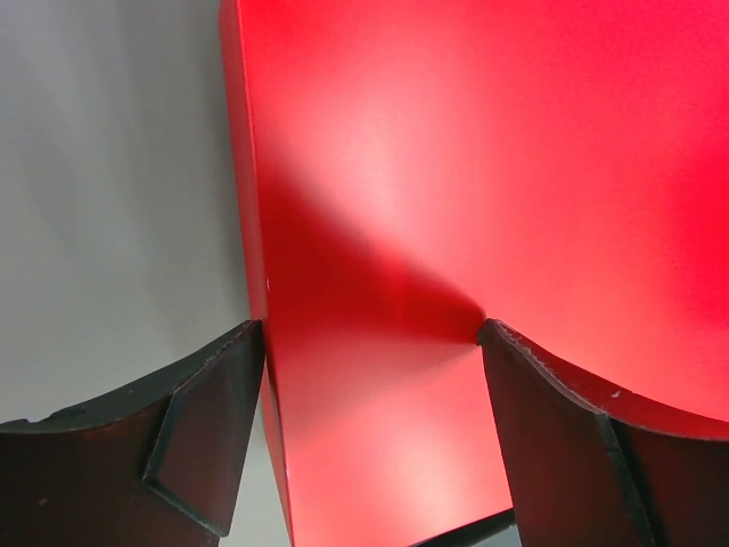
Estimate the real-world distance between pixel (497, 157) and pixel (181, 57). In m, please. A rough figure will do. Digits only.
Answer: 0.11
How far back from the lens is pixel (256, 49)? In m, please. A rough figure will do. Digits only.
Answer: 0.10
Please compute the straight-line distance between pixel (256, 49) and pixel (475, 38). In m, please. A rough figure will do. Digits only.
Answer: 0.06
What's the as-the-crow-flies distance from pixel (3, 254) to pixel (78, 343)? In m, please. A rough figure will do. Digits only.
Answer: 0.04
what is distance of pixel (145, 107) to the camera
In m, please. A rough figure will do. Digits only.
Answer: 0.15
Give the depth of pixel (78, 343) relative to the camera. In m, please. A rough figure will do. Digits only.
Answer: 0.16
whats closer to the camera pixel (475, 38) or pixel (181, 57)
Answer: pixel (475, 38)
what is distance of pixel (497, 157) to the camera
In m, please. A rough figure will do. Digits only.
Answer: 0.13
